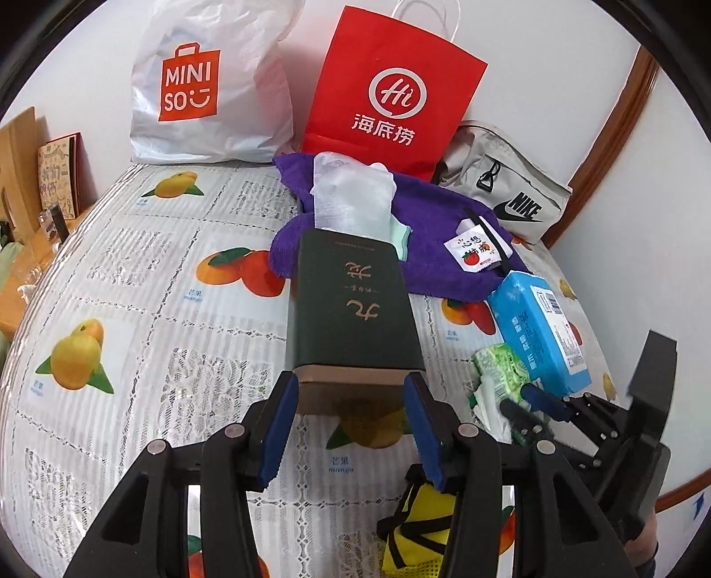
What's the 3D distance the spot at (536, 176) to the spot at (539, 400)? around 18.1 inches
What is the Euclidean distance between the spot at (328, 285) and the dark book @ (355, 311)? around 0.9 inches
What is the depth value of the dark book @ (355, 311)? around 6.4 inches
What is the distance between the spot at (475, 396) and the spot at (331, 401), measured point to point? around 5.7 inches
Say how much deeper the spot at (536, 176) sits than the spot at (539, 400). around 8.5 inches
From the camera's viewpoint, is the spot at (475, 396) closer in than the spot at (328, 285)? no
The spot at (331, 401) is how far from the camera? around 6.2 inches
